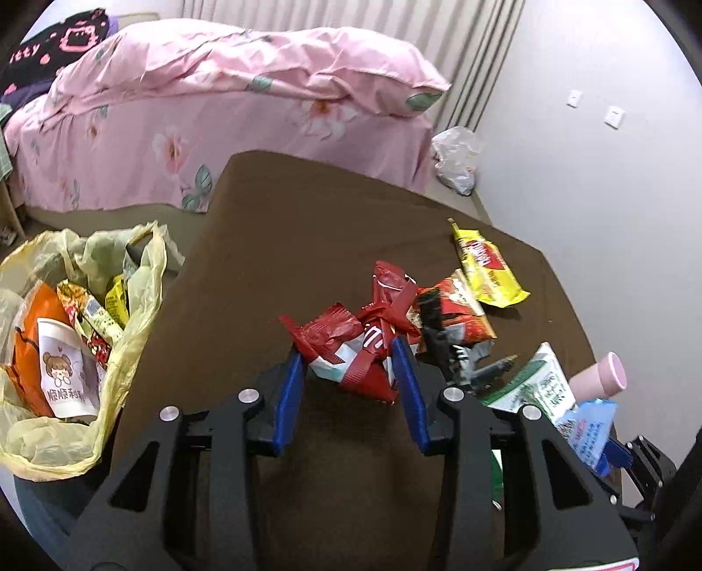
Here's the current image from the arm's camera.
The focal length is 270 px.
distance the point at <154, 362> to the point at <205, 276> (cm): 7.1
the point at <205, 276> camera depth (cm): 17.0
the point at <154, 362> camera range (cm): 12.1
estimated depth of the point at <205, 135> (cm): 38.9
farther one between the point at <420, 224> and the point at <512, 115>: point at <512, 115>
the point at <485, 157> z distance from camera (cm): 155.4
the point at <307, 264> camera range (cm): 21.2
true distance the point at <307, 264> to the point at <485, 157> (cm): 186.5
